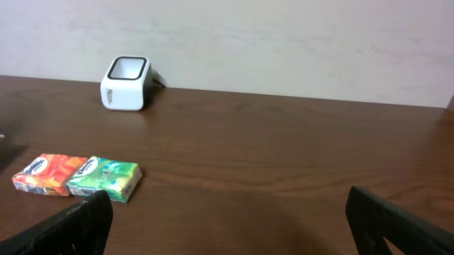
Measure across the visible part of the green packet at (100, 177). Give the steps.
Real size ~ 7.6 cm
Opposite edges: (74, 174), (137, 183)
Size in the image = sqrt((137 - 74)**2 + (183 - 174)**2) = 64 px
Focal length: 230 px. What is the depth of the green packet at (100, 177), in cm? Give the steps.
Depth = focal length * real size / size in the image = 230 * 7.6 / 64 = 27.3 cm
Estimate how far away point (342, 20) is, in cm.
49.2
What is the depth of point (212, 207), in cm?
29.0
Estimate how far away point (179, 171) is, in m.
0.344
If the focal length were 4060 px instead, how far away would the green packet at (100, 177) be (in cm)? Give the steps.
Depth = focal length * real size / size in the image = 4060 * 7.6 / 64 = 482.1 cm
